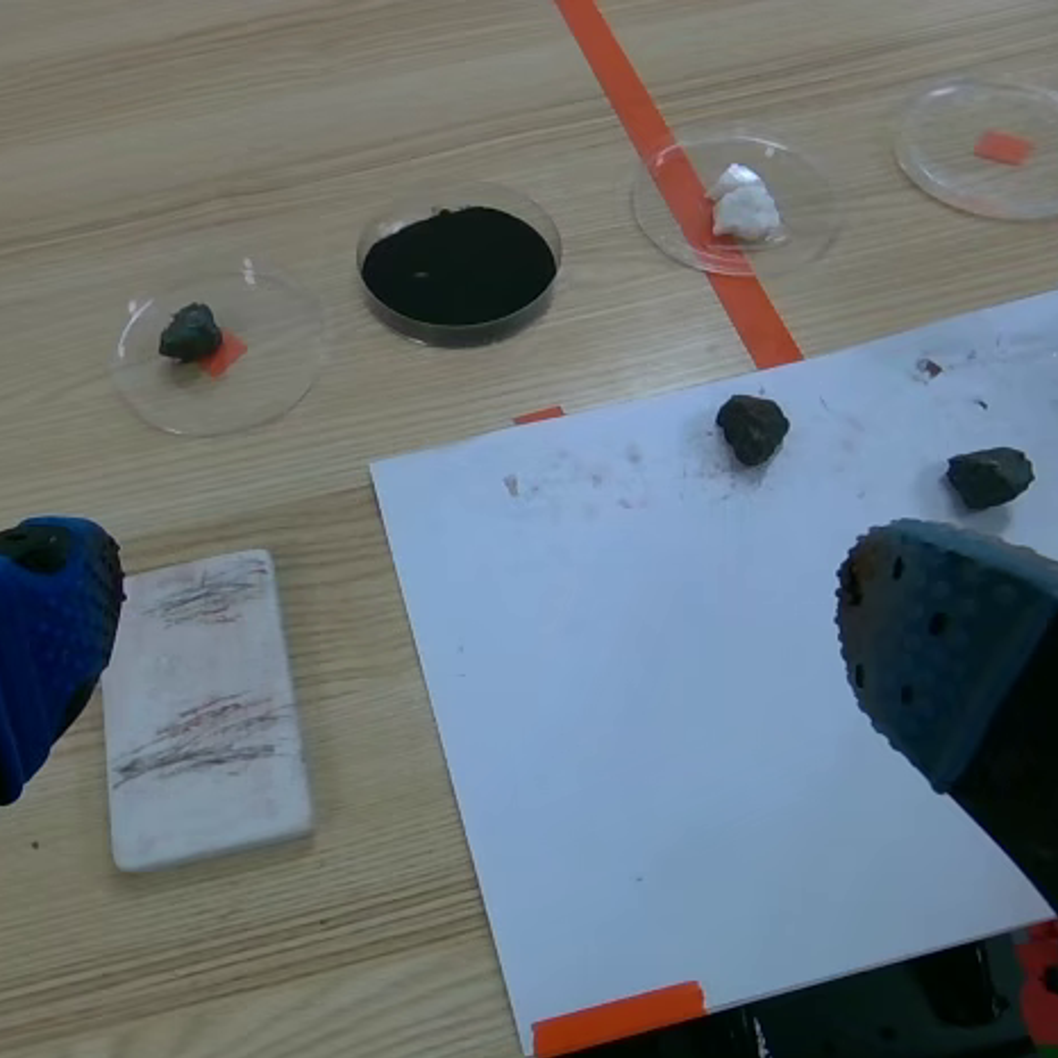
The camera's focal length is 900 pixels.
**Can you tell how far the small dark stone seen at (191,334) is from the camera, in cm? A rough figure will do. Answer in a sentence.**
The small dark stone seen at (191,334) is at a depth of 36 centimeters.

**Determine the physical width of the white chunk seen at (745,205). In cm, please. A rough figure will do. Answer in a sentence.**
The breadth of the white chunk seen at (745,205) is about 3 centimeters.

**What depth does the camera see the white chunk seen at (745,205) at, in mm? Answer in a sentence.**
In this image, the depth of the white chunk seen at (745,205) is roughly 383 millimeters.

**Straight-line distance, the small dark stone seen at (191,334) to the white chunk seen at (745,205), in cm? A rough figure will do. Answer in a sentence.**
The white chunk seen at (745,205) lies at a distance from the small dark stone seen at (191,334) of about 24 centimeters.

